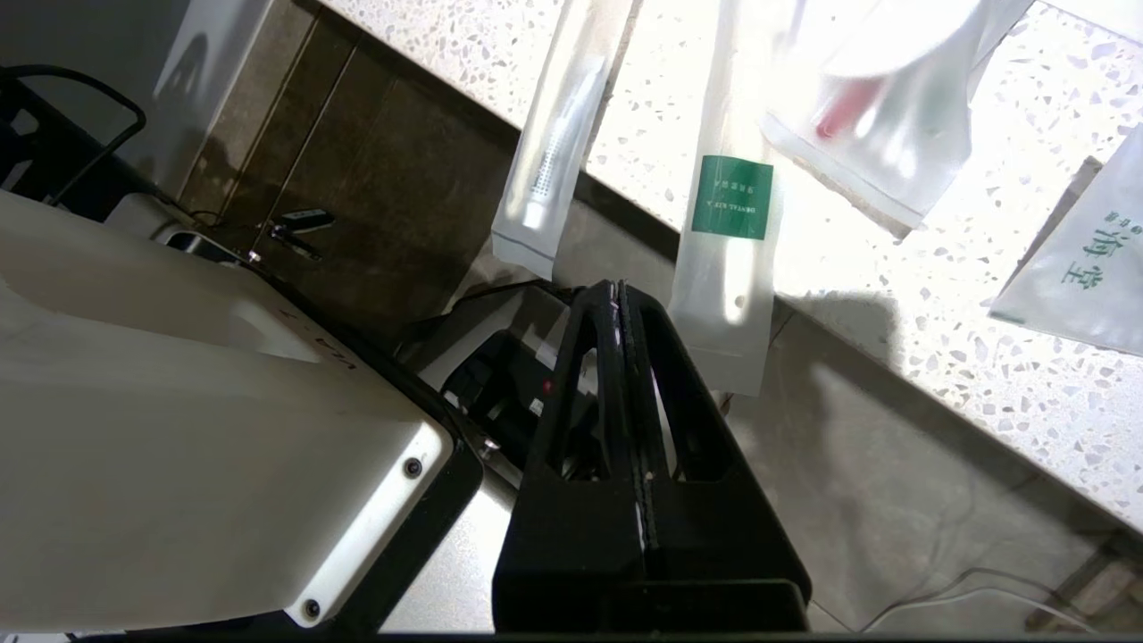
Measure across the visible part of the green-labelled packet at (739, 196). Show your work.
True size ≈ 3.6 cm
Edge pixels: (690, 190), (783, 202)
Size in pixels = √((783 − 690)² + (202 − 190)²) = 94 px
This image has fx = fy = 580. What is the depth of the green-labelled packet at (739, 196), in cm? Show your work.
Depth = focal length × true size ÷ size in pixels = 580 × 3.6 ÷ 94 = 22.2 cm
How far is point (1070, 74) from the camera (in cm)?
19.2
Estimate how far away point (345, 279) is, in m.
0.92
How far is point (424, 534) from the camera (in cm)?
31.4
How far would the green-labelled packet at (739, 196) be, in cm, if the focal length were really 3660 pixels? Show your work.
Depth = focal length × true size ÷ size in pixels = 3660 × 3.6 ÷ 94 = 140.2 cm
